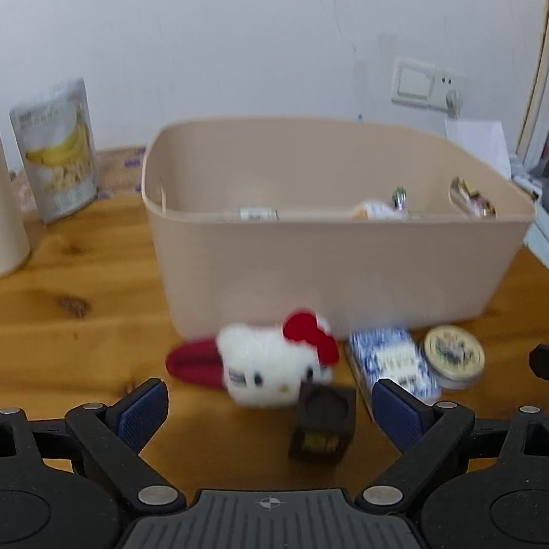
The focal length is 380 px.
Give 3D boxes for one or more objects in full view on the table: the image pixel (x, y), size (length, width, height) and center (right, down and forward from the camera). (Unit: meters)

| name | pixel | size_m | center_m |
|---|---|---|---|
| small black box | [324, 429] | [0.031, 0.030, 0.045] | [0.026, 0.088, 0.202] |
| round tin | [454, 356] | [0.049, 0.049, 0.022] | [0.133, 0.064, 0.262] |

